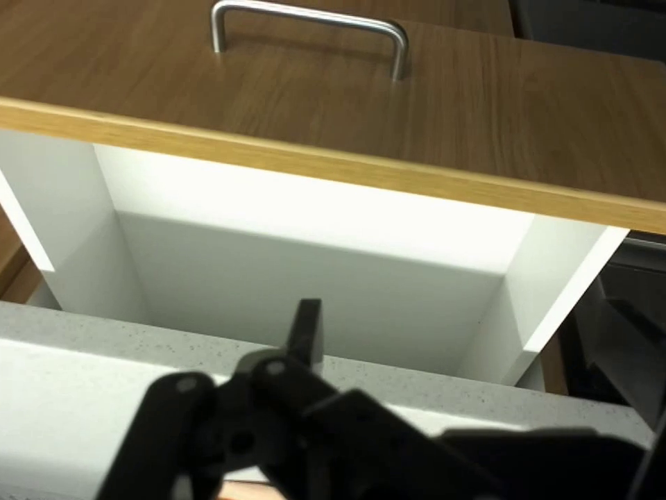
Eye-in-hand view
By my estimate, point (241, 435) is 11.5 cm from the camera.
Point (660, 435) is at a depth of 8.4 cm.
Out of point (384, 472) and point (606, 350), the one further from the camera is point (606, 350).
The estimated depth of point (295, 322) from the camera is 13.6 cm.
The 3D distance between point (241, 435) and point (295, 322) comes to 3.2 cm.
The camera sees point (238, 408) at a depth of 11.3 cm.
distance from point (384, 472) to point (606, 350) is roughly 10.2 cm
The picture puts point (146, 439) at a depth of 9.4 cm.
